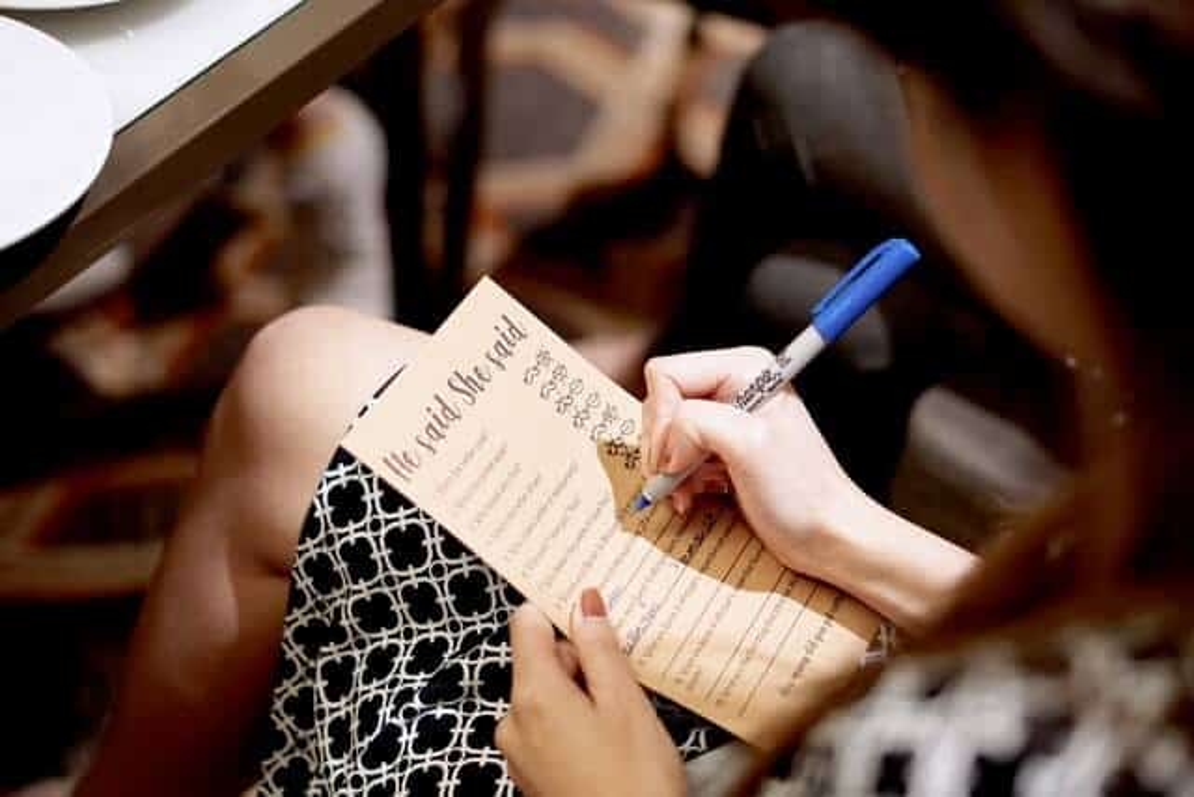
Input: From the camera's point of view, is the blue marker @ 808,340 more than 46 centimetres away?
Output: Yes
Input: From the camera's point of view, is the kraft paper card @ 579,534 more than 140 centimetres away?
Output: No
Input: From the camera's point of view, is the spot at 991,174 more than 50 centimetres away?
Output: Yes
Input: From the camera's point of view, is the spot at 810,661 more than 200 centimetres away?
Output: No
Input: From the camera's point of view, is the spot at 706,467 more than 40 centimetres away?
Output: Yes
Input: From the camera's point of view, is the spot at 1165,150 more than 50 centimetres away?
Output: Yes
